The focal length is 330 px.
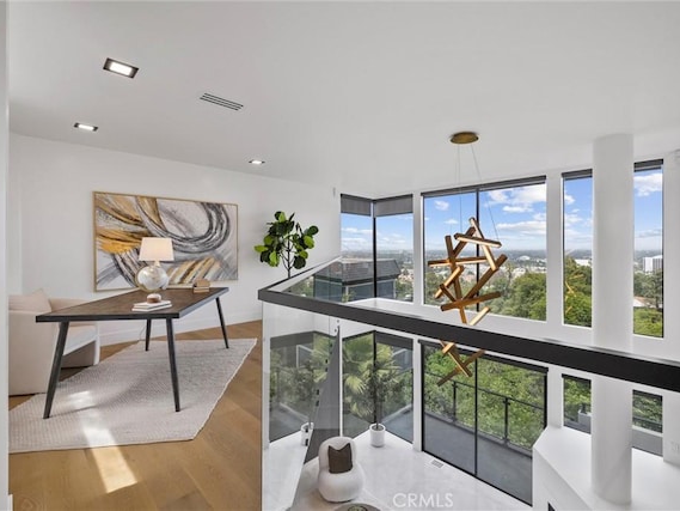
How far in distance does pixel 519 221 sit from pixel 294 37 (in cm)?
485

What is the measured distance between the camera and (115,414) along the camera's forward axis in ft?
7.90

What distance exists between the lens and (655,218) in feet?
13.4

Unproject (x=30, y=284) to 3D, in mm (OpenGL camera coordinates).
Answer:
(-3420, -318, -3880)

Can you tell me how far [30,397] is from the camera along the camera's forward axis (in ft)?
8.94

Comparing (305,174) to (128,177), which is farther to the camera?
(305,174)

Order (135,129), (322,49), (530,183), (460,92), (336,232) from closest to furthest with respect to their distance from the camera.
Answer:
(322,49) < (460,92) < (135,129) < (530,183) < (336,232)

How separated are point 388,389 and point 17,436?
475cm

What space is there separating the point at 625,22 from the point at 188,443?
3.39 meters

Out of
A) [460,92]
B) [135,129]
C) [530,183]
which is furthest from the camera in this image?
[530,183]

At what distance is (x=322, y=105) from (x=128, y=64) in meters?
1.35

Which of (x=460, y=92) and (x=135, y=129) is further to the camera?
(x=135, y=129)

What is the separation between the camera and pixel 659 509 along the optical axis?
3.02 m

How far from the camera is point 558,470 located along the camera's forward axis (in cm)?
360

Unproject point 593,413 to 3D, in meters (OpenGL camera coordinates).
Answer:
(2.48, -1.54, -3.12)

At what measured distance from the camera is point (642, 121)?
2864mm

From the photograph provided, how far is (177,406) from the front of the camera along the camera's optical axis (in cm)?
244

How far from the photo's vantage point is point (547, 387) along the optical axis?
15.4 ft

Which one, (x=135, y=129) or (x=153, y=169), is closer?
(x=135, y=129)

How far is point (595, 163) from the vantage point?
11.1 feet

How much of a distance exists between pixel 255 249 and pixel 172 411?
3287mm

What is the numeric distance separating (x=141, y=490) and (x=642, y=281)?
562 cm

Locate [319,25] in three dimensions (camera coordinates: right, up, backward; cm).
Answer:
(-10, 124, -180)
